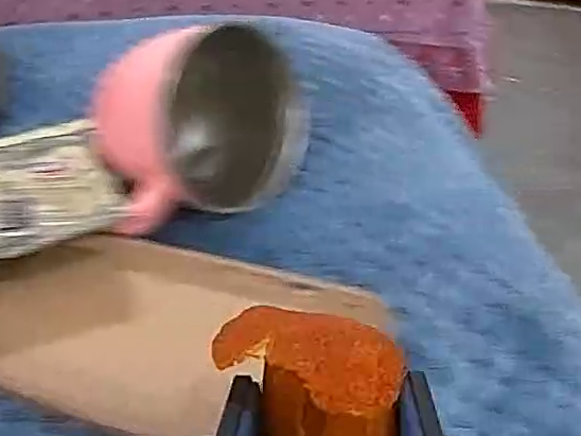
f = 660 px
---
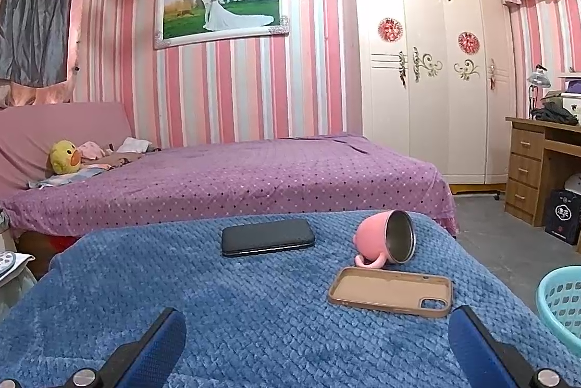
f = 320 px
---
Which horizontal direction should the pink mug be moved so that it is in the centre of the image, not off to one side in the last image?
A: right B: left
B
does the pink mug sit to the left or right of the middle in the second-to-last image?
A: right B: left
B
